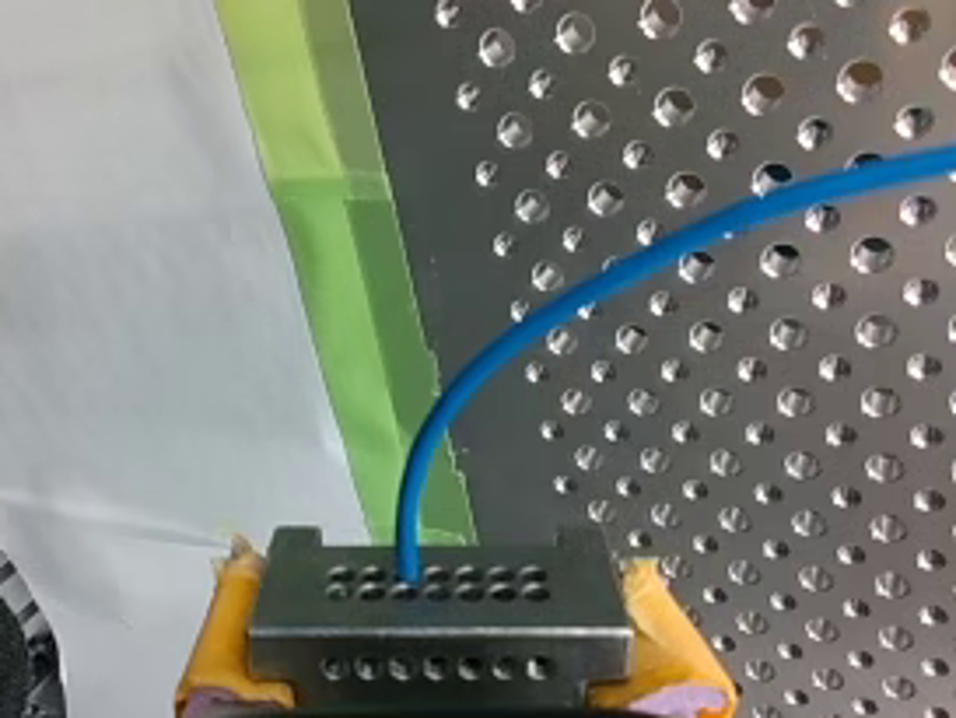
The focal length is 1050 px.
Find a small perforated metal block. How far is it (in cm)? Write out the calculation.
Position in the image: (509, 632)
Edges: (253, 618), (625, 618)
Size in the image = 625 - 253 = 372 px
Actual size ≈ 4.0 cm
Depth = focal length * actual size / size in the image = 1050 * 4.0 / 372 = 11.3 cm
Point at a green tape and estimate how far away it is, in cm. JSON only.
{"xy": [313, 54], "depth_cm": 27.5}
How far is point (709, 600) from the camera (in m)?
0.33
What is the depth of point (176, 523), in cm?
44.5
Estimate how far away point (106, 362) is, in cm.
40.5
